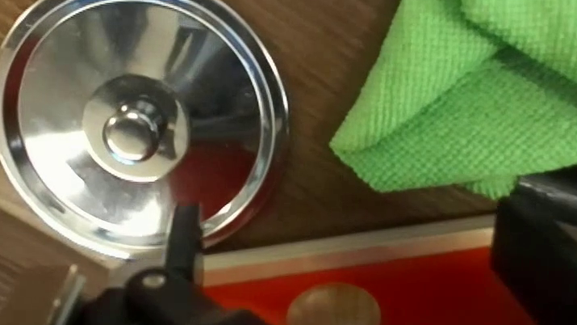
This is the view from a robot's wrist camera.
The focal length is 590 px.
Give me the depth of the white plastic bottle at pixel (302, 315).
I can't answer that: there isn't a white plastic bottle in the photo.
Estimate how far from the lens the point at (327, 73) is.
19.0 cm
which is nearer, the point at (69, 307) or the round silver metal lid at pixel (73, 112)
the point at (69, 307)
